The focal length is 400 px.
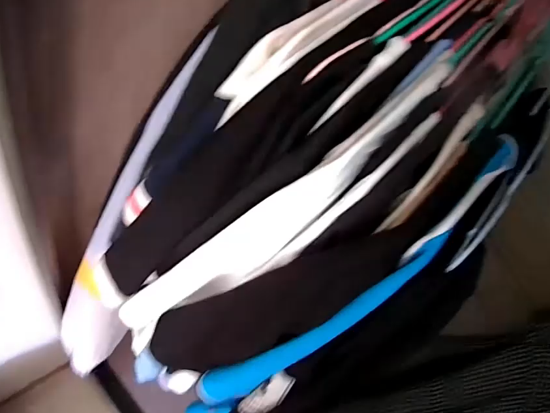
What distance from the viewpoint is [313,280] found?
26.4 centimetres

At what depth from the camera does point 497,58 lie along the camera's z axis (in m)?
0.27

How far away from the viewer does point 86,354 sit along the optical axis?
53.6cm

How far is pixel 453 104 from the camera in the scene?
25.8cm

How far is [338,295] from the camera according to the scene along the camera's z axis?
0.26m

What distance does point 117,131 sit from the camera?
0.36 meters

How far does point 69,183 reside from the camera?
0.36 metres

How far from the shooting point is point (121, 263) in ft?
1.16

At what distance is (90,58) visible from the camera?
0.26 metres
